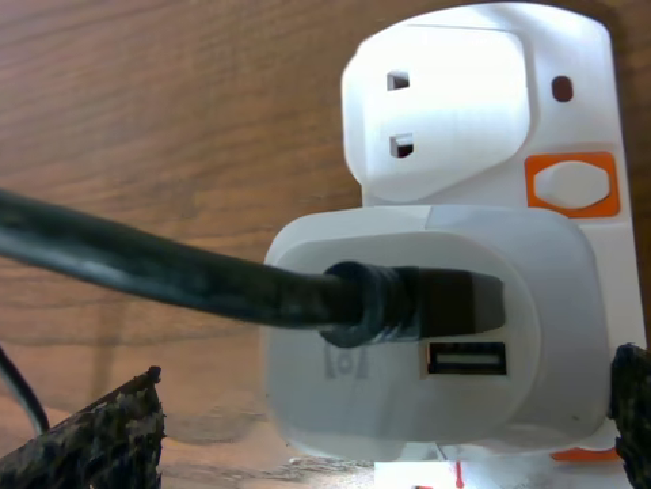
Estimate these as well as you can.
If the hand keeps moving straight where it points, how far until the fingertips are level with the white plug at (486, 158)?
Options: 0.07 metres | 0.02 metres | 0.15 metres | 0.03 metres
-> 0.03 metres
Please tell me if, in the camera image, the end effector must shift up or down to be aimed at the white plug at (486, 158).
Options: down | up
-> up
How far laterally do the gripper fingers have to travel to be aligned with the white plug at (486, 158)?
Options: left 0.03 metres | right 0.03 metres
-> right 0.03 metres
